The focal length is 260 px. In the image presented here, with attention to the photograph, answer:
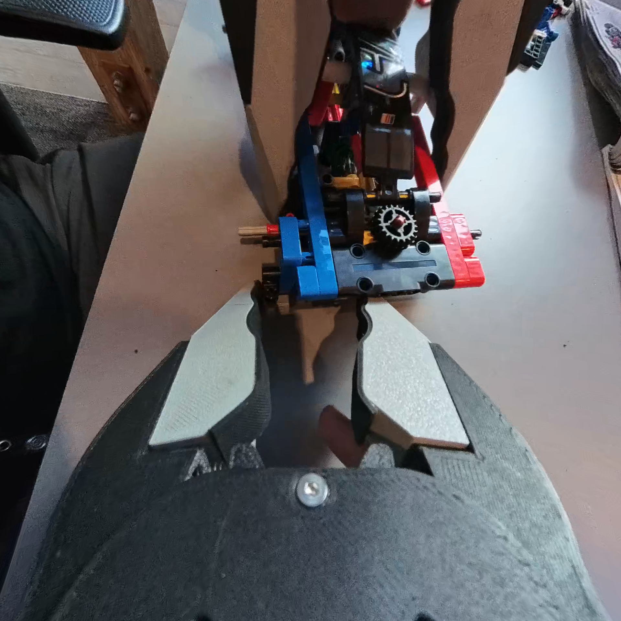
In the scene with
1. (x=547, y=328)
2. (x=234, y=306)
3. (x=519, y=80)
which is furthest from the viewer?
(x=519, y=80)

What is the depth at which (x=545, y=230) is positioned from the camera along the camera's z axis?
20.3 cm

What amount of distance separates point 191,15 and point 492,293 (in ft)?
1.01

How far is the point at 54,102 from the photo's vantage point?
3.045 feet

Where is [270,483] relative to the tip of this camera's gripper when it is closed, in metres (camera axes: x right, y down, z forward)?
(-0.007, 0.048, -0.102)

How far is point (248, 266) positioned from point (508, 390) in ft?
0.58

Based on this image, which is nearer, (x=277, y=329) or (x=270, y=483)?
(x=270, y=483)

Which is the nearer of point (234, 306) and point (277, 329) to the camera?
point (234, 306)

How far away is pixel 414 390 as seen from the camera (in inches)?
2.95

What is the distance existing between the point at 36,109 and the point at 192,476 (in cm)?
146.3

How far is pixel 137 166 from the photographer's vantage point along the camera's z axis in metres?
0.16

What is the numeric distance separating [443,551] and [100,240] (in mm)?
312

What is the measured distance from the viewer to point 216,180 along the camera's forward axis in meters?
0.17

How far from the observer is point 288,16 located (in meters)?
0.09

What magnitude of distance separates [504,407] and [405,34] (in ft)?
1.07

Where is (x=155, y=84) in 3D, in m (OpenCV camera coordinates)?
(-0.505, -0.736, 0.848)

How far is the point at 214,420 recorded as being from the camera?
0.07 metres

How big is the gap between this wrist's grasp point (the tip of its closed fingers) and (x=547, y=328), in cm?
16.7

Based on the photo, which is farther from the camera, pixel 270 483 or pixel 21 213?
pixel 21 213

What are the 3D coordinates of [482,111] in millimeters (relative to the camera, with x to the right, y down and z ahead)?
(77, -89, 117)

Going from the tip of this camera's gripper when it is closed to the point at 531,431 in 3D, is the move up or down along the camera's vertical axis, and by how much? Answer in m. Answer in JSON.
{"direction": "down", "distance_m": 0.086}

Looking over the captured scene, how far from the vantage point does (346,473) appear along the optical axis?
52 mm

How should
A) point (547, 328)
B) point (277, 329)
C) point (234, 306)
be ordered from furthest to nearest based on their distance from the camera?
point (547, 328) → point (277, 329) → point (234, 306)

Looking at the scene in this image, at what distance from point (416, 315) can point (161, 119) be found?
8.29 inches

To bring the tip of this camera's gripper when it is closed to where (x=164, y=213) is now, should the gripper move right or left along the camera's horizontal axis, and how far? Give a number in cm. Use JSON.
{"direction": "left", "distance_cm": 8.7}

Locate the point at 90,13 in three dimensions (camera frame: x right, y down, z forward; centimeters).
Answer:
(-17.0, -23.0, 20.2)

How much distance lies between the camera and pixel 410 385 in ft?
0.25
